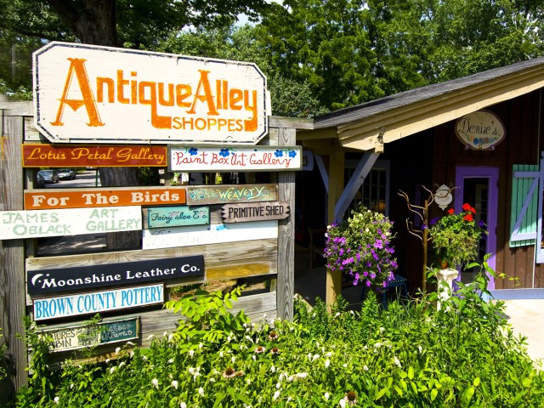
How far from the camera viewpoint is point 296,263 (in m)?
8.45

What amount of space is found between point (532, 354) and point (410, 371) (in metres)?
2.86

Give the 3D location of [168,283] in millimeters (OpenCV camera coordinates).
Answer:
(-875, 673, 3436)

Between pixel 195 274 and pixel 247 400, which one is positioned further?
pixel 195 274

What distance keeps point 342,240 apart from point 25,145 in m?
3.14

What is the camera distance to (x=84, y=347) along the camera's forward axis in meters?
3.10

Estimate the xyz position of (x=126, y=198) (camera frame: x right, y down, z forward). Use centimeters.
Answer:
(-114, -4, 318)

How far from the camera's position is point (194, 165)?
3373 mm

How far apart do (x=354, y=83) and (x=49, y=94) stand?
17.4 metres

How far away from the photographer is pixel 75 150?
118 inches

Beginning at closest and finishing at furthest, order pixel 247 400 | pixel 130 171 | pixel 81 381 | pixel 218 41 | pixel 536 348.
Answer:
pixel 247 400 < pixel 81 381 < pixel 536 348 < pixel 130 171 < pixel 218 41

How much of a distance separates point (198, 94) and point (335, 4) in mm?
18682

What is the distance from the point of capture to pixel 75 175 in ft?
104

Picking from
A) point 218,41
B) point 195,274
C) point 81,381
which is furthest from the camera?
point 218,41

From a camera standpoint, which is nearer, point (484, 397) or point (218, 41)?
point (484, 397)

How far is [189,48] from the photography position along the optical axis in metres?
17.1

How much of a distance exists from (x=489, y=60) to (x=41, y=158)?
2673 cm

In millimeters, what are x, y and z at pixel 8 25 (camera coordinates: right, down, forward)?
(-5991, -4061, 9203)

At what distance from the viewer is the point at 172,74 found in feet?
10.8

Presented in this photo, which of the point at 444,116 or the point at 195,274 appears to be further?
the point at 444,116

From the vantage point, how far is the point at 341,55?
18.7 m

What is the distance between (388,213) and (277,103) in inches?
496

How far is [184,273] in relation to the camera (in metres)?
3.46
